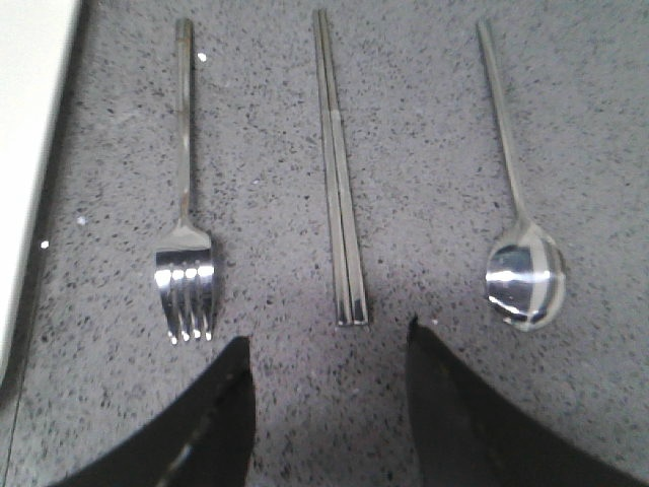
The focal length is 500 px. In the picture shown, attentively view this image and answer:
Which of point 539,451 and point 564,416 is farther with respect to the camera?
point 564,416

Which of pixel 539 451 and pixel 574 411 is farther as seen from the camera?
pixel 574 411

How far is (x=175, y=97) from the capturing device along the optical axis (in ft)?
0.872

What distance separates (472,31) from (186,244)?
0.207 m

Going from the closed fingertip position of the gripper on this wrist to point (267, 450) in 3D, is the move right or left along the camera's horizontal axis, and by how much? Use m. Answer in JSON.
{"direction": "left", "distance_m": 0.025}

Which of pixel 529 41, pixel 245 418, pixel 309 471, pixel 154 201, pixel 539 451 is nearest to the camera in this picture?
pixel 539 451

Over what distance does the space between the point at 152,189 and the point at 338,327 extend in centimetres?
11.3

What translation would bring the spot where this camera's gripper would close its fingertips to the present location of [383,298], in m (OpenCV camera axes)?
(0.026, -0.001, 0.114)

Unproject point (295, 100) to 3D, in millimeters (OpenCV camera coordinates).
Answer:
(-14, -71, 272)

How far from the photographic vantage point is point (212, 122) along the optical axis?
0.264 meters

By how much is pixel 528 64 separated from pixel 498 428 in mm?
266

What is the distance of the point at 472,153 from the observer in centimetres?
26.4

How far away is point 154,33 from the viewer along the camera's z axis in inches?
11.24

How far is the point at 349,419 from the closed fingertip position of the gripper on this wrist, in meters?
0.104

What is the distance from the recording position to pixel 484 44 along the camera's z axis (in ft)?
0.956

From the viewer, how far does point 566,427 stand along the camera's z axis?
212mm

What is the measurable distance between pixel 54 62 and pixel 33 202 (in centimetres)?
8.7

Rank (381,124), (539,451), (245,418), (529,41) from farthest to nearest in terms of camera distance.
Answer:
1. (529,41)
2. (381,124)
3. (245,418)
4. (539,451)

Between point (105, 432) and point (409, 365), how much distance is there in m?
0.151

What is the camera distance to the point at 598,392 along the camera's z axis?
219 millimetres

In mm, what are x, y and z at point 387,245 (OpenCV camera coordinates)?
(32, 6, 241)

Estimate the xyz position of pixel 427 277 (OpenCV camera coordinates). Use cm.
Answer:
(5.0, 2.2, 23.6)

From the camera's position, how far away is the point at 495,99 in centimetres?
27.2

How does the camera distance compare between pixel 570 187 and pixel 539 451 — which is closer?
pixel 539 451

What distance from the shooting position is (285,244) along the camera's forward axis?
0.784 feet

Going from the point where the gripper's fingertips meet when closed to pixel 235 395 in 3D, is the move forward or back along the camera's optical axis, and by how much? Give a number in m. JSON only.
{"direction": "back", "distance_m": 0.026}

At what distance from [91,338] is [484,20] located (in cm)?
27.2
